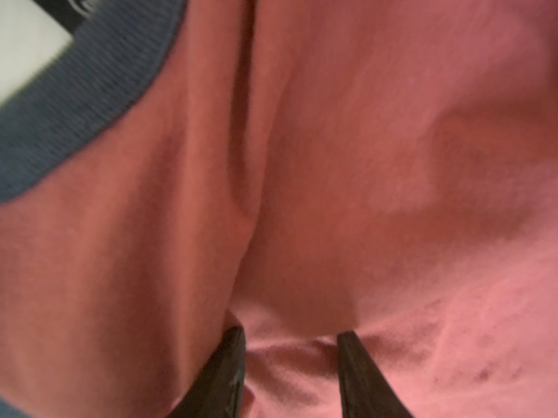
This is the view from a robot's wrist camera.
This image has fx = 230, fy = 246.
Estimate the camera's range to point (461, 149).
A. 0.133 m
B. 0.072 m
B.
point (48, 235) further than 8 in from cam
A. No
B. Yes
A.
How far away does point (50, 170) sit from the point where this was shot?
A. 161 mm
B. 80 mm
B.
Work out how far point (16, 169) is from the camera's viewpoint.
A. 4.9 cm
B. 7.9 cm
B.
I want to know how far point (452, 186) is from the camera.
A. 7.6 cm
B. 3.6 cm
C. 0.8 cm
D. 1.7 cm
A.
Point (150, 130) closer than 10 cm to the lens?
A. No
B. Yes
B.
